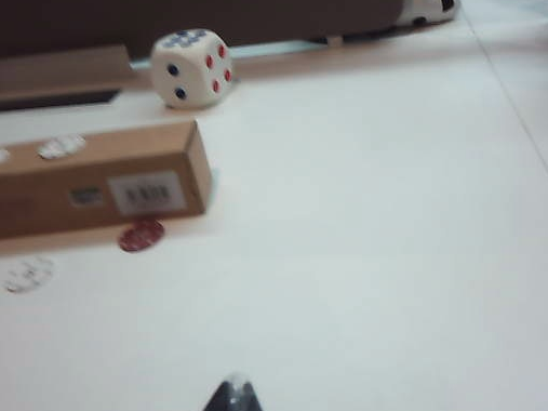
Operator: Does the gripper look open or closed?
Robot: It looks closed, though only a small dark tip shows at the bottom edge.
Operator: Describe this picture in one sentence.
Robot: A white table holds a long brown cardboard box with a label, a large white die with coloured dots, and a few flat round pieces, with a dark object along the back.
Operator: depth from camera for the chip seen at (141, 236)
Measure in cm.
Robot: 42.8
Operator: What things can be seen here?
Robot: Cardboard box, large die, red disc, whitish discs, dark object at the back, dark gripper tip
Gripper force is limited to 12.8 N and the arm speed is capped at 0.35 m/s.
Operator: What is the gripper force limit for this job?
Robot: 12.8 N
